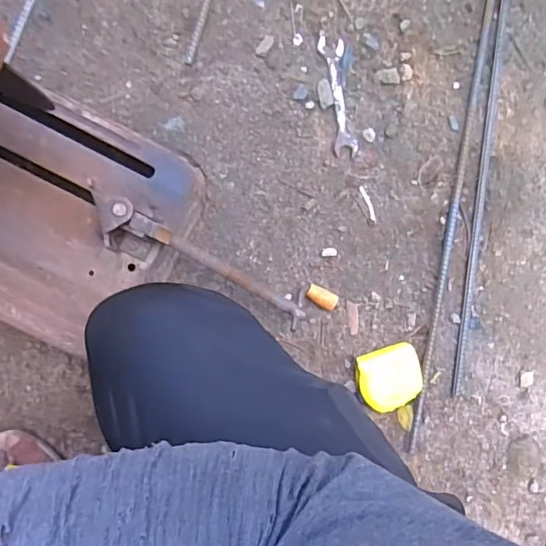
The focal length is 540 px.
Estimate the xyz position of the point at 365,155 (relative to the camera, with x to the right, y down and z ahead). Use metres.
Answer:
(0.128, -0.160, 0.747)

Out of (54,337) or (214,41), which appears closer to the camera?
(54,337)

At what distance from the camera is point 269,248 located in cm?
74.1

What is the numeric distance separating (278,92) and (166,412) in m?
0.485

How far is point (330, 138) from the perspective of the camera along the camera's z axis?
0.748 m

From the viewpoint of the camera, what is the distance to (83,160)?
0.680 m

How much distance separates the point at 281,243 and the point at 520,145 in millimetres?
369

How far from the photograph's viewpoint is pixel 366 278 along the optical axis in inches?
29.13

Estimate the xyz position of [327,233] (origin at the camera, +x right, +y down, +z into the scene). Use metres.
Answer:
(0.076, -0.053, 0.744)

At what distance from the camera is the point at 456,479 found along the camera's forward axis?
0.735 meters

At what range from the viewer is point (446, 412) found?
2.413 ft

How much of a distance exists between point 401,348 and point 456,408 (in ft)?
0.438

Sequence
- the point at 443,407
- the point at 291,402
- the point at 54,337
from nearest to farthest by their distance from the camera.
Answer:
the point at 291,402 → the point at 54,337 → the point at 443,407

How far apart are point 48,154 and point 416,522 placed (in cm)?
62.6

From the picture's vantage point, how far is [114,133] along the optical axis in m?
0.681

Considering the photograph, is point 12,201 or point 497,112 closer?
point 12,201

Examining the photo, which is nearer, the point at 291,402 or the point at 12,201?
the point at 291,402

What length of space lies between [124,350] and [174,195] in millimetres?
276

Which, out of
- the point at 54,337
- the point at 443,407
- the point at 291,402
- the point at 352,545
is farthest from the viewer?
the point at 443,407

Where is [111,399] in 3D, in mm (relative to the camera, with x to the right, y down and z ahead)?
(-135, 107, 453)

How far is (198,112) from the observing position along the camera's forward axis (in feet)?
2.477

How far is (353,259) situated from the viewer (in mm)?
741

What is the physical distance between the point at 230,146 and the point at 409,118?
25.1 cm
